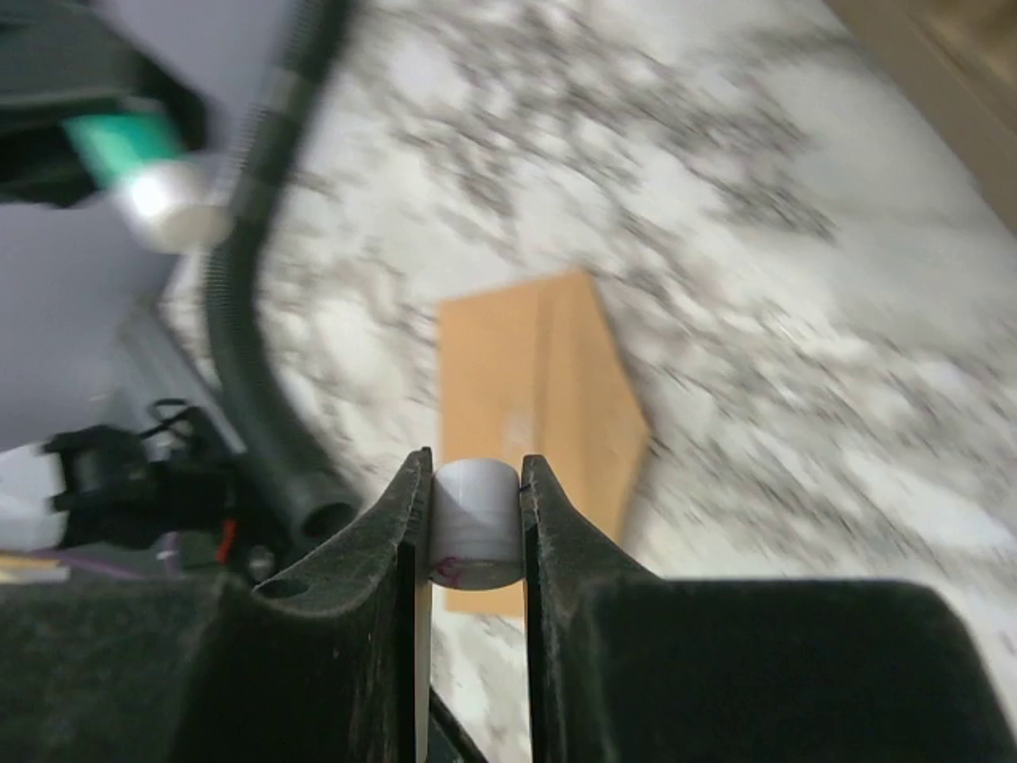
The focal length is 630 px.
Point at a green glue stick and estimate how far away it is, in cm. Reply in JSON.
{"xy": [132, 151], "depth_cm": 14.7}
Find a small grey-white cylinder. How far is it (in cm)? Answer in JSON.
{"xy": [474, 507], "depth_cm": 11.9}
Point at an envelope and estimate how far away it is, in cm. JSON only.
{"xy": [534, 382], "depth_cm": 41.0}
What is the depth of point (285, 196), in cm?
58.3
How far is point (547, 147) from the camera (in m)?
0.427
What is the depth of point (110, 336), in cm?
72.3
